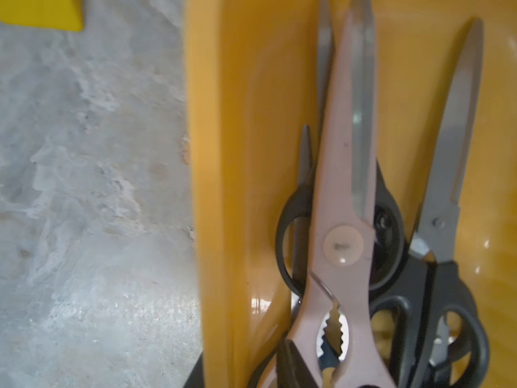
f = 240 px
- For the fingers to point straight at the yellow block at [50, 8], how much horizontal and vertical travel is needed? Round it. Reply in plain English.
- Move 8 centimetres to the left and 11 centimetres up.
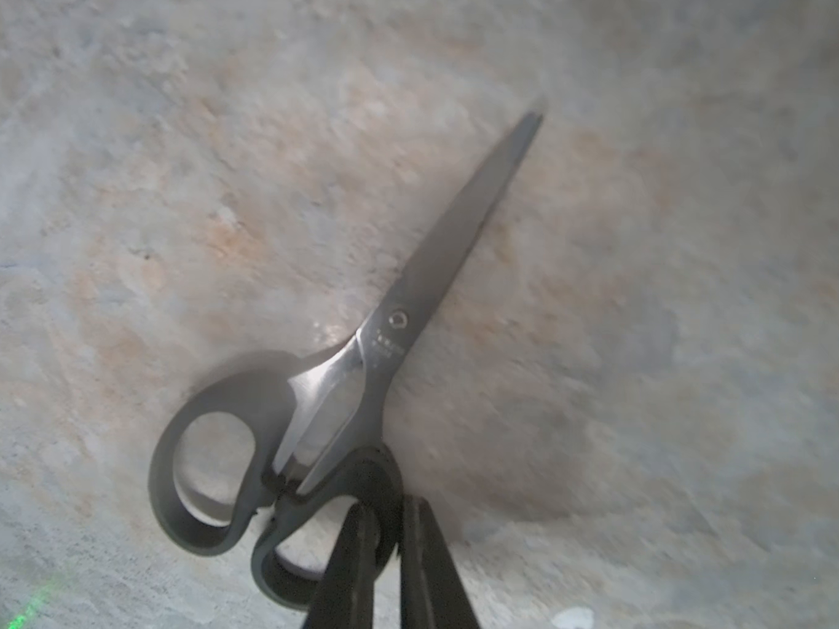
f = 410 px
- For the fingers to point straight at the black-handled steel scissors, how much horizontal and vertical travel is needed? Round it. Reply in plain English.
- Move 3 centimetres to the left and 2 centimetres up.
